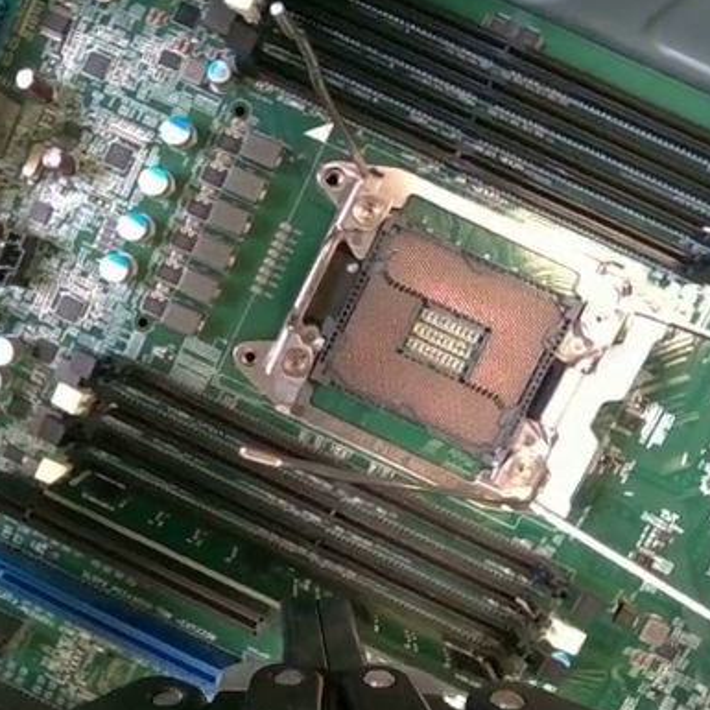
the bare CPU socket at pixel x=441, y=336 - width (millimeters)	58
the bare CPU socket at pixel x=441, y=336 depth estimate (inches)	8
